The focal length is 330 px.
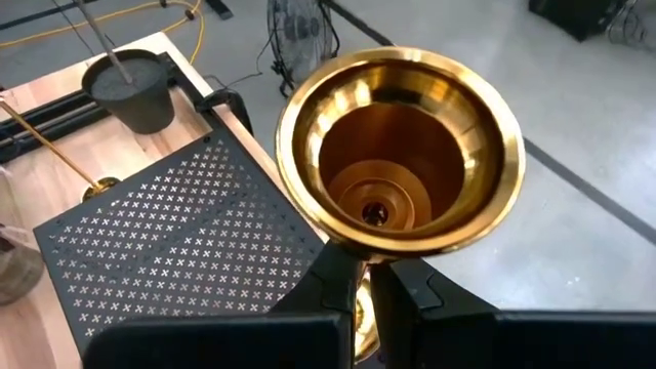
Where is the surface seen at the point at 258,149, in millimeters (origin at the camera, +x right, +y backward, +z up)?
(-125, -556, 61)

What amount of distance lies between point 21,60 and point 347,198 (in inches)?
113.42

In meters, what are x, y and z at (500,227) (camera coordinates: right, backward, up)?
(0.732, -1.446, -0.182)

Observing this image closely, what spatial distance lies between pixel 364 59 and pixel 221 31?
2.562m

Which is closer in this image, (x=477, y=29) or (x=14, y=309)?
(x=14, y=309)

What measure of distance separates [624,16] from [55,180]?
3000mm

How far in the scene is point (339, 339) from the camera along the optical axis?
3.5 cm

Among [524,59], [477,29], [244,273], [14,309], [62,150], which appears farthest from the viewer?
[477,29]

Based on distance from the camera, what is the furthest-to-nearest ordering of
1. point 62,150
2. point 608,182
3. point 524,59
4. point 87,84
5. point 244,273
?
point 524,59, point 608,182, point 62,150, point 87,84, point 244,273

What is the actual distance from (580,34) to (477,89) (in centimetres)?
272.5

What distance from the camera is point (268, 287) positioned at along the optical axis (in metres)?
0.306

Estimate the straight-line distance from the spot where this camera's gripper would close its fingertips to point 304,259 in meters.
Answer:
0.223

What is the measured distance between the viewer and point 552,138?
5.639ft

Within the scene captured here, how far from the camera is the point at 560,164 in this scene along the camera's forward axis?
1.629 metres

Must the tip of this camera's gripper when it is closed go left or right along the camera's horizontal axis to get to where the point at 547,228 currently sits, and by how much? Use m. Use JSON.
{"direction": "right", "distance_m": 0.929}

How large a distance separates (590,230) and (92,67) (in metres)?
1.809

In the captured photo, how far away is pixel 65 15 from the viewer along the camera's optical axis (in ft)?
7.424

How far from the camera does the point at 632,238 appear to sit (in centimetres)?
142.0

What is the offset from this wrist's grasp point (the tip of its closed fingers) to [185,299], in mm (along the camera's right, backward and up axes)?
(-145, -190, -85)

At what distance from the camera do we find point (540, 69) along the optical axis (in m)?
2.019

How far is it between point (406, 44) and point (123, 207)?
7.058 ft

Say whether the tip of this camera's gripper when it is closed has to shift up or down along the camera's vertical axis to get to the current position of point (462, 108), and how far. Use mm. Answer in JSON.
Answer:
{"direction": "up", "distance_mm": 39}

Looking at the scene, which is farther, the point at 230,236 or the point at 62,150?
the point at 62,150

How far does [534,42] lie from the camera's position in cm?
216.2

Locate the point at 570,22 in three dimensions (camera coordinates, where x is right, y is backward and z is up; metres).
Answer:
(1.539, -2.135, 1.062)

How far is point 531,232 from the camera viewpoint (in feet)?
4.706

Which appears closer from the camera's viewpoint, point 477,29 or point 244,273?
point 244,273
